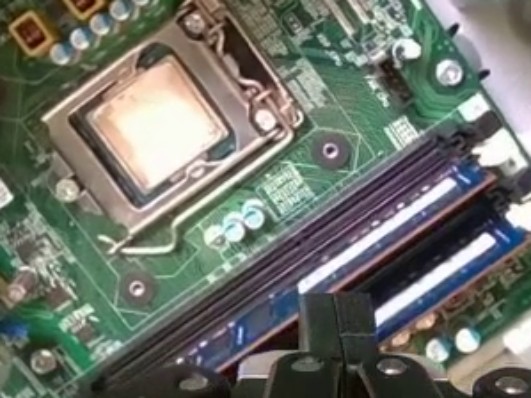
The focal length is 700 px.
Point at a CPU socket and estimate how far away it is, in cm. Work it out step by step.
Location: (164, 130)
Opposite edges: (82, 184), (261, 55)
Apparent size = √((261 − 82)² + (184 − 55)²) = 221 px
Real size ≈ 6.7 cm
Depth = focal length × real size ÷ apparent size = 700 × 6.7 ÷ 221 = 21.2 cm
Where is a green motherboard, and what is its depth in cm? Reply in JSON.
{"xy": [112, 34], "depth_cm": 21.1}
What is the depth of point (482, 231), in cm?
20.1
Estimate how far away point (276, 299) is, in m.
0.208
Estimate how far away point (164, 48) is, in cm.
20.9
